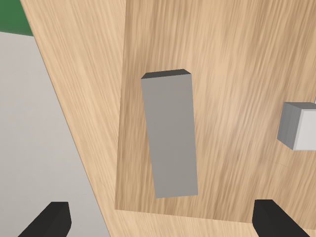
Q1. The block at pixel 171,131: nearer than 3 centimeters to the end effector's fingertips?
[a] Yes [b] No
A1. b

